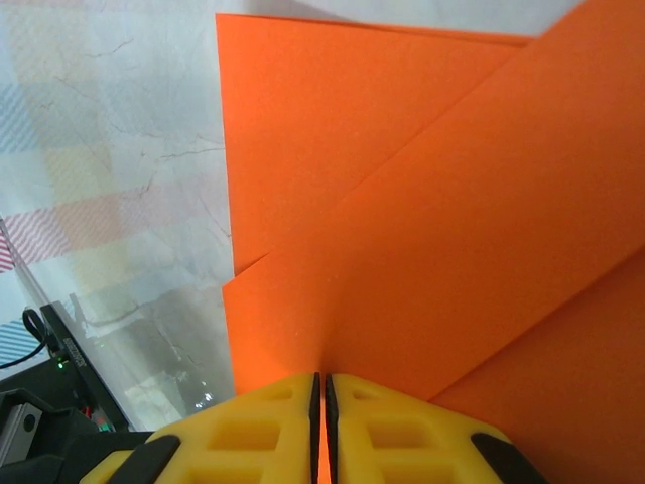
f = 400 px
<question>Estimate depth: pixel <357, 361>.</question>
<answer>It's roughly 83 mm from the lens.</answer>
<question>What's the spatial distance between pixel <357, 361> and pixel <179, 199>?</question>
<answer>It's about 74 mm.</answer>
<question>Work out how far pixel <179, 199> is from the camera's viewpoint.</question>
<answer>121 mm from the camera.</answer>
